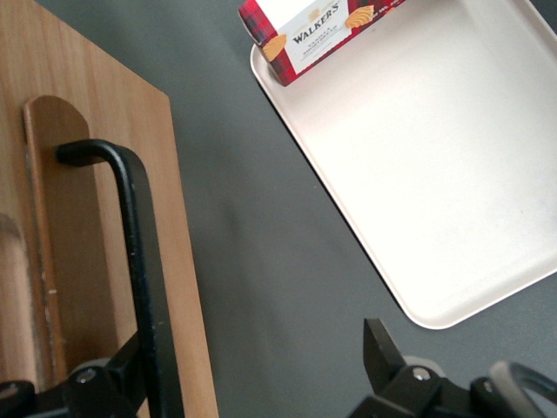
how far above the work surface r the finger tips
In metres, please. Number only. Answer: 0.234
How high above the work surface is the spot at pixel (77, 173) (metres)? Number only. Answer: 0.253
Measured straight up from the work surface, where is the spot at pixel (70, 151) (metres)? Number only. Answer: 0.264
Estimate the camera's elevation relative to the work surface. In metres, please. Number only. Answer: 0.384
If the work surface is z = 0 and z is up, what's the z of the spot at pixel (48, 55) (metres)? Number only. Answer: 0.247
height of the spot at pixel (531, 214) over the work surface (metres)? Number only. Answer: 0.000
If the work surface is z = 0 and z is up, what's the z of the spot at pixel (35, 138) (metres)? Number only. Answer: 0.271
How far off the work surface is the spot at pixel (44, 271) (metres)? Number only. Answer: 0.278
